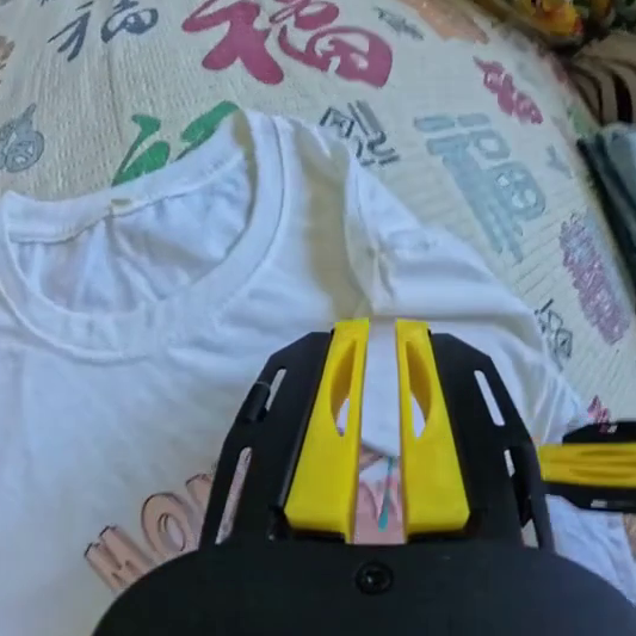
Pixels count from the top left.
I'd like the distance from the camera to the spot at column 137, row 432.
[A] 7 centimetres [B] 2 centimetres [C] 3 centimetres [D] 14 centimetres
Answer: D
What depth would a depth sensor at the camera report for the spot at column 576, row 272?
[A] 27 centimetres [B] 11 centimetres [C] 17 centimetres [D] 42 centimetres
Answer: A
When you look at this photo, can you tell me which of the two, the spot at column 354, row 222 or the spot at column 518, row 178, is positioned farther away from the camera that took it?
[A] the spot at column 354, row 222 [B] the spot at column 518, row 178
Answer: B
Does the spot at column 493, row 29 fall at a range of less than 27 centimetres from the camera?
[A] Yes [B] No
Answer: B
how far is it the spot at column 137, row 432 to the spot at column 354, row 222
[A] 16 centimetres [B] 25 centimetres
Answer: A
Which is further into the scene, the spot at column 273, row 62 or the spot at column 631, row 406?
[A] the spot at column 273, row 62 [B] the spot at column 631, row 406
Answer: B
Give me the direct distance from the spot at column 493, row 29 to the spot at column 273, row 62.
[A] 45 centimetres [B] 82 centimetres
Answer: A
